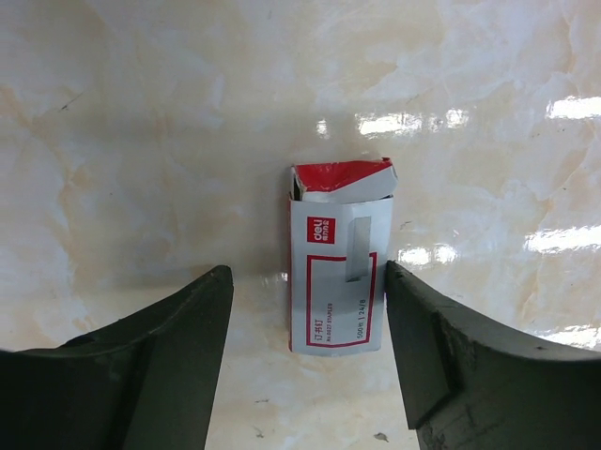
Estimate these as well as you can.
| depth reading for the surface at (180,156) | 13 cm |
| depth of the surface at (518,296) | 17 cm |
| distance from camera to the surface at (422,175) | 14 cm |
